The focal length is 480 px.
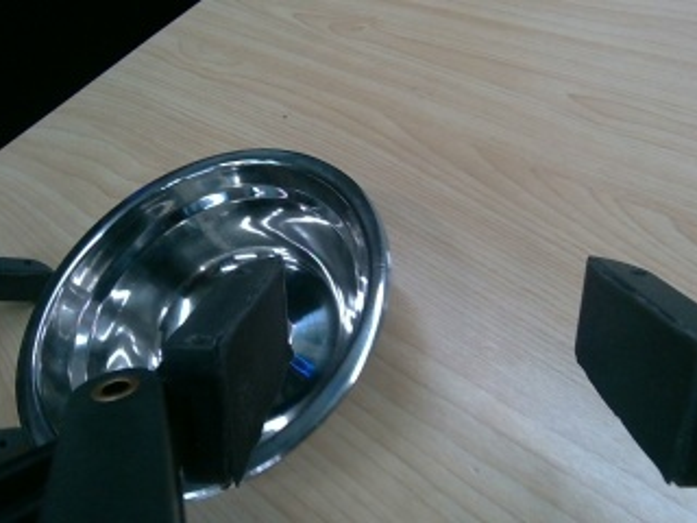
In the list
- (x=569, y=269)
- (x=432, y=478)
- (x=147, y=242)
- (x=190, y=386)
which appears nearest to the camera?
(x=190, y=386)

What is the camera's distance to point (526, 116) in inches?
9.32

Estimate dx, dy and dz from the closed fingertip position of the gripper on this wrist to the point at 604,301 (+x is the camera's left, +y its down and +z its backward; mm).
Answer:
(-29, 1, 26)

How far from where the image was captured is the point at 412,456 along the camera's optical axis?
0.16 meters

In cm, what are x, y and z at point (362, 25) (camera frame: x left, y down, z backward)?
(-1.0, -16.2, -32.3)

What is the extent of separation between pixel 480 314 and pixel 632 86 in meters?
0.15

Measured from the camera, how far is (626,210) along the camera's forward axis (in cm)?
19.2

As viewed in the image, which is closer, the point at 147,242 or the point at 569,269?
the point at 569,269

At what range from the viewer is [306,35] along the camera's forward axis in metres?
0.33

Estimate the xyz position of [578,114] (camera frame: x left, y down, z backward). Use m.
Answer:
(-0.116, -0.074, -0.228)

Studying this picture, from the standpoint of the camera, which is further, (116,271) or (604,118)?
(604,118)

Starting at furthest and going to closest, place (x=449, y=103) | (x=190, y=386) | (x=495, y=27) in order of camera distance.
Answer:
1. (x=495, y=27)
2. (x=449, y=103)
3. (x=190, y=386)

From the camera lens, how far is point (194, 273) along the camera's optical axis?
0.694 ft

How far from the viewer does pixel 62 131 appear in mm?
344

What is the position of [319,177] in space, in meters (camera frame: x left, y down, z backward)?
(0.011, -0.033, -0.187)

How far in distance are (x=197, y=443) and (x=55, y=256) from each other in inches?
9.70

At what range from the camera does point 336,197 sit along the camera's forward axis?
0.18 metres

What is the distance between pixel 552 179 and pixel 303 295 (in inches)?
4.89

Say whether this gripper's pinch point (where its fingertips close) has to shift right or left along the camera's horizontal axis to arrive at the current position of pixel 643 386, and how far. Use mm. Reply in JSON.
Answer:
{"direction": "right", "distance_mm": 30}

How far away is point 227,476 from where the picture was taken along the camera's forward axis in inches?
2.79

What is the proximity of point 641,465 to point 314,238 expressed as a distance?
142mm

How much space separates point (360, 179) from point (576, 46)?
14.7 centimetres

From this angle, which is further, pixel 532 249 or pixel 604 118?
pixel 604 118

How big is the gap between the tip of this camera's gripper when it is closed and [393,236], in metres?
0.11

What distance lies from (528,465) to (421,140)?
0.536 ft

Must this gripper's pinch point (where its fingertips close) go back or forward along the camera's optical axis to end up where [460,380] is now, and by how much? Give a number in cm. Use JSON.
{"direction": "forward", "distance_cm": 6.2}

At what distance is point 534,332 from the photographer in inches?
6.87
